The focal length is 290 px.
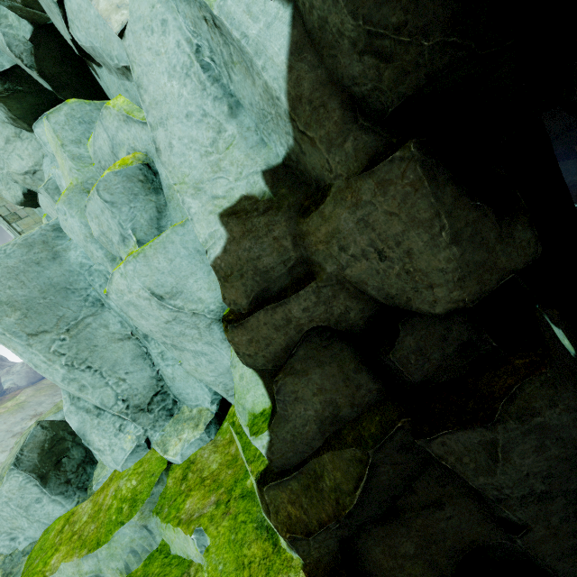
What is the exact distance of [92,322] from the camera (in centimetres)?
576

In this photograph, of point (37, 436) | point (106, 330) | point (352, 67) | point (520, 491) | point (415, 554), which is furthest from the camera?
point (37, 436)

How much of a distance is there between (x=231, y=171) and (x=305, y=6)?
1.41 metres

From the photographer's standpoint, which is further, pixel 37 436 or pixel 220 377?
pixel 37 436

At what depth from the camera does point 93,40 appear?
11.8 feet

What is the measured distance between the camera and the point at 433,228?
235cm

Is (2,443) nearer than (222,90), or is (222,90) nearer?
(222,90)

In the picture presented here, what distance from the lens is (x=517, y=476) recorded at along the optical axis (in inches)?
103

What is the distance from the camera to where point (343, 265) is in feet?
9.14

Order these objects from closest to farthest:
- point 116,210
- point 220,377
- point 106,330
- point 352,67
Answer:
point 352,67 → point 116,210 → point 220,377 → point 106,330

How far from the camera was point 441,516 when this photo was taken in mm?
3053

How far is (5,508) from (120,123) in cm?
803

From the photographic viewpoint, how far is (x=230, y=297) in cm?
324

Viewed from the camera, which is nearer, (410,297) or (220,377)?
(410,297)

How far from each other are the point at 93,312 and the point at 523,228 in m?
6.89

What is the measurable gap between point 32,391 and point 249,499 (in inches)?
1829

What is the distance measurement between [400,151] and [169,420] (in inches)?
254

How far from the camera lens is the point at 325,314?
3.05m

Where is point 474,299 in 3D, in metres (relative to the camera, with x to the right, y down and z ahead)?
(1.65, 0.10, 2.56)

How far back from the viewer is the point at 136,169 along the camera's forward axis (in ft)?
14.1

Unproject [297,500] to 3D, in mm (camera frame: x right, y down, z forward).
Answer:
(97, 2396, 3256)

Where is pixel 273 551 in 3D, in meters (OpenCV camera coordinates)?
(-0.18, 3.21, 3.52)

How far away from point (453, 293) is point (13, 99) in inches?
359
